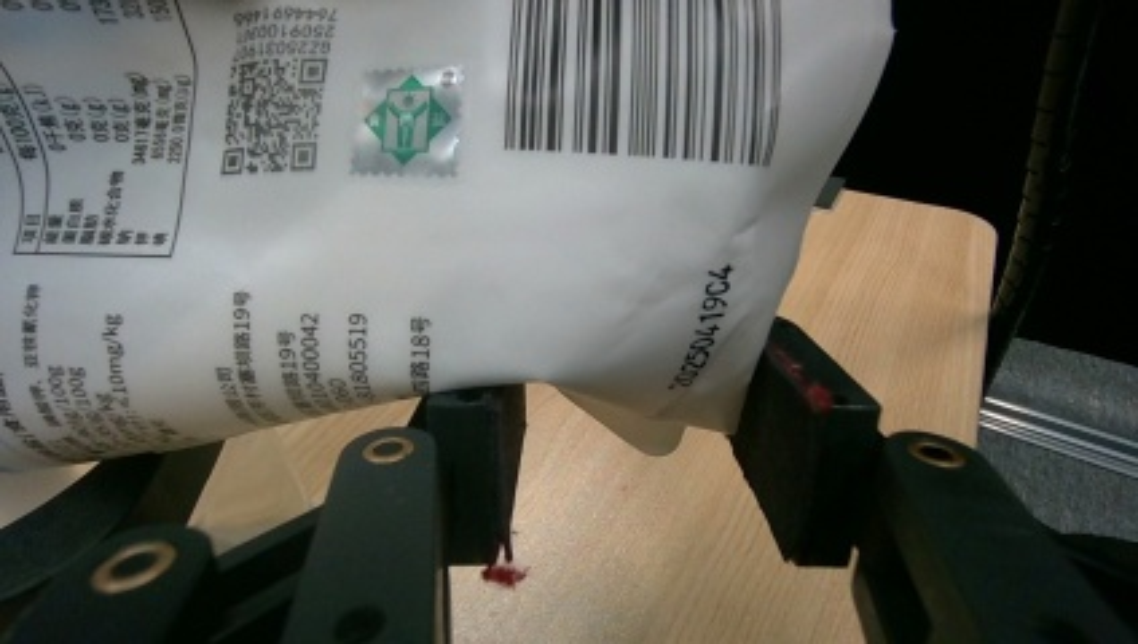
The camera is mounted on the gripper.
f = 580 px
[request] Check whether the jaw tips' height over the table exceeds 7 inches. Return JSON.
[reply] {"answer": false}
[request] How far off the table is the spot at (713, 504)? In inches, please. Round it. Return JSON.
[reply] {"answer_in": 0}
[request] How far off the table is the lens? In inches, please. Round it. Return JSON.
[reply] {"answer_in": 6}
